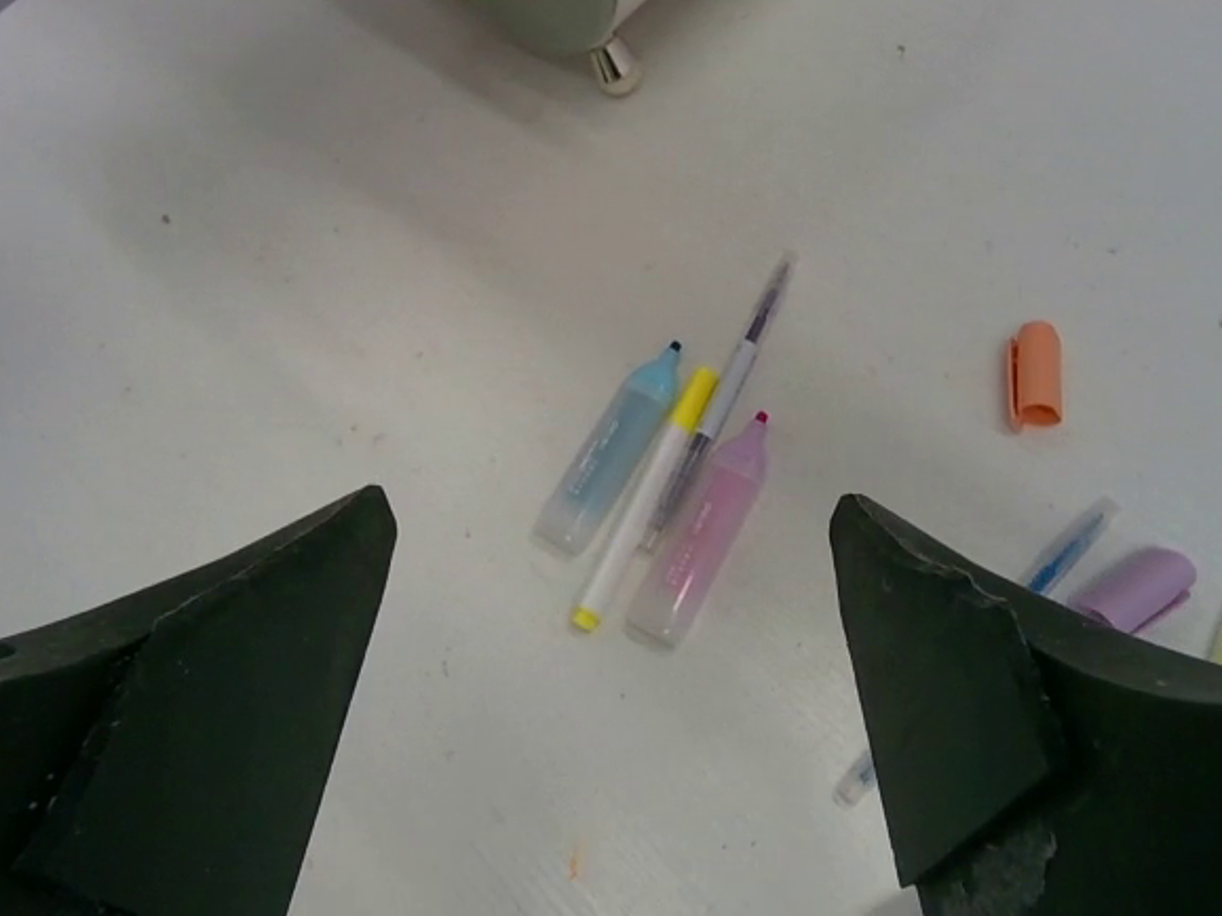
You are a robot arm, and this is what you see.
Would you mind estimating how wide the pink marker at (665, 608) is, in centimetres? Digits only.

2.2

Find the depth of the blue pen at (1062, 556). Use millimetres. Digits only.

318

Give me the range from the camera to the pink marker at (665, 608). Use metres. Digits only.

0.324

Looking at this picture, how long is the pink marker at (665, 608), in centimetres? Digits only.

10.3

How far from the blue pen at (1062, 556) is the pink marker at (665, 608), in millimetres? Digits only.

155

